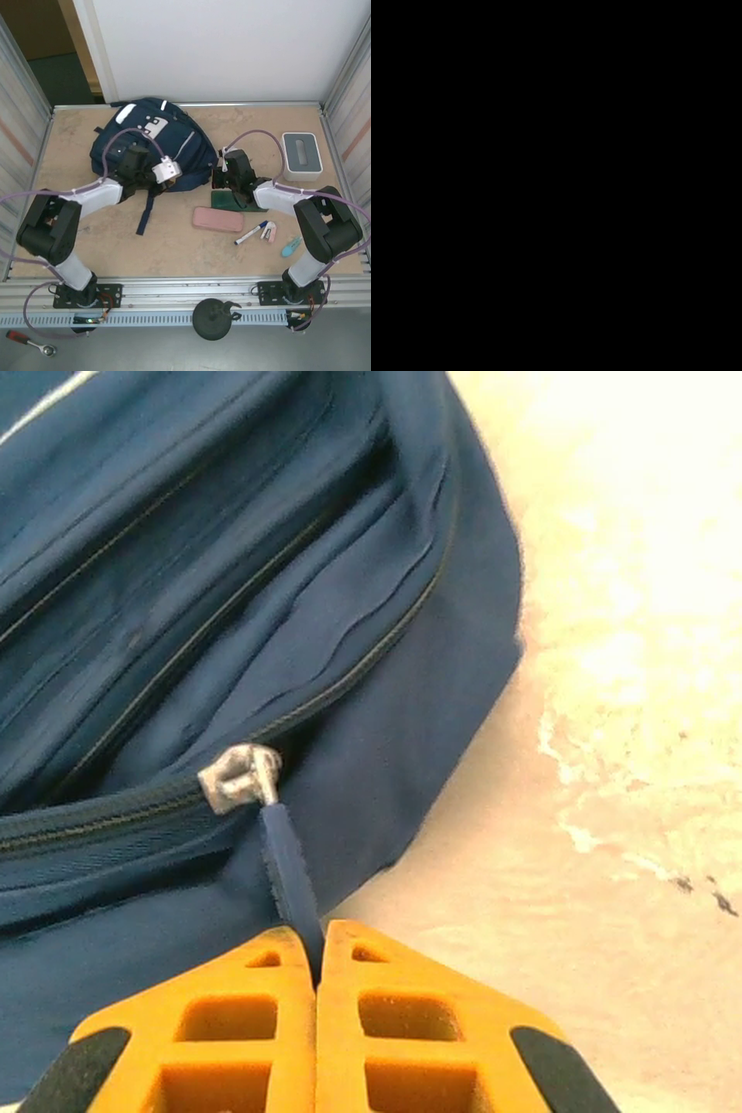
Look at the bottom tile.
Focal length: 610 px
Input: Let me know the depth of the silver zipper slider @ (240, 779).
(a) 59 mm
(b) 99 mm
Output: (b) 99 mm
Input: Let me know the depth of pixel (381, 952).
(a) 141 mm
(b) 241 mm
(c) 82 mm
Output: (c) 82 mm
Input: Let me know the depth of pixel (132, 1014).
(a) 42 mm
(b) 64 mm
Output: (b) 64 mm
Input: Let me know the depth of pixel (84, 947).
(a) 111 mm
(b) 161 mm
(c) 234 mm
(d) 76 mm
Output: (a) 111 mm
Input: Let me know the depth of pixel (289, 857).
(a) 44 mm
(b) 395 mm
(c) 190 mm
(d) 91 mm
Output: (d) 91 mm
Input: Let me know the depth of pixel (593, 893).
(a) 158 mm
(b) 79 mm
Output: (a) 158 mm
